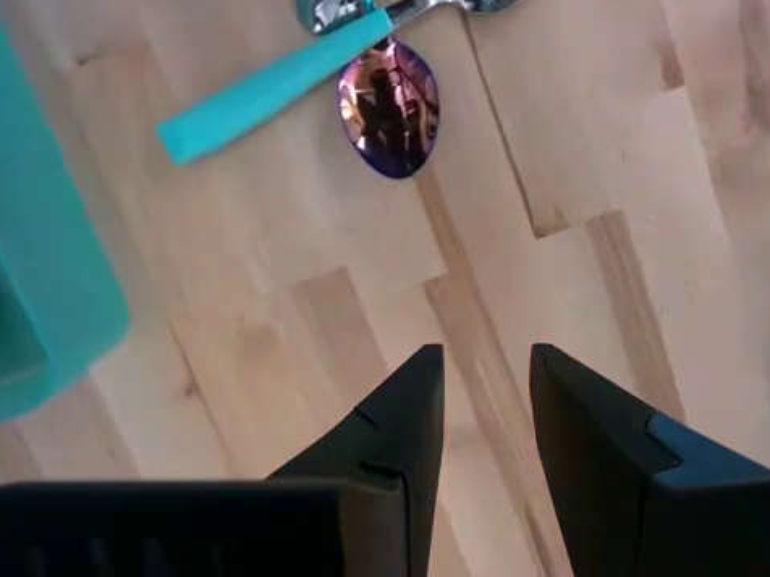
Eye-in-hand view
Splitting the photo down the middle, which half would be safe to throw away if the teal handle at (198, 133) is needed, right or left?
right
Measuring each object's horizontal distance from the right edge of the image, which is closer, the teal handle at (198, 133) or the spoon at (389, 83)?
the spoon
